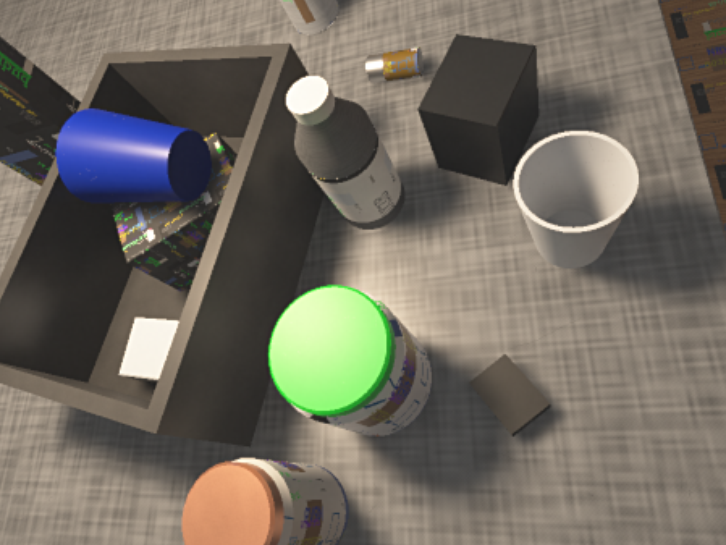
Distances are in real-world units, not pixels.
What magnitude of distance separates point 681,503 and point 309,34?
0.527 meters

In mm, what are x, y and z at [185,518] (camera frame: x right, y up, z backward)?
(-102, -140, -306)

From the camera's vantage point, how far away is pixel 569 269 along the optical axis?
16.13 inches

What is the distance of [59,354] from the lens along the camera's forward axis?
473 millimetres

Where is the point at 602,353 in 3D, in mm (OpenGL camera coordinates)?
(165, -56, -383)

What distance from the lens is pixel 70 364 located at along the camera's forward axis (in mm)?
486

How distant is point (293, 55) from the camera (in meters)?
0.422

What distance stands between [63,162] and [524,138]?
14.55 inches

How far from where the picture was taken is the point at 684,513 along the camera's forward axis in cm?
33.8

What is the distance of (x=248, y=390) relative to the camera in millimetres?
424

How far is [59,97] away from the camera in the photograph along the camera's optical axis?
1.549 feet

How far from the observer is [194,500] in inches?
12.10

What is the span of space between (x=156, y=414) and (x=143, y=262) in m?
0.161

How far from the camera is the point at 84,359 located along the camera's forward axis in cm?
50.0

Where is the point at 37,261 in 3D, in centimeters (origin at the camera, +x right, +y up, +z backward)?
(-27.4, 0.9, -44.2)
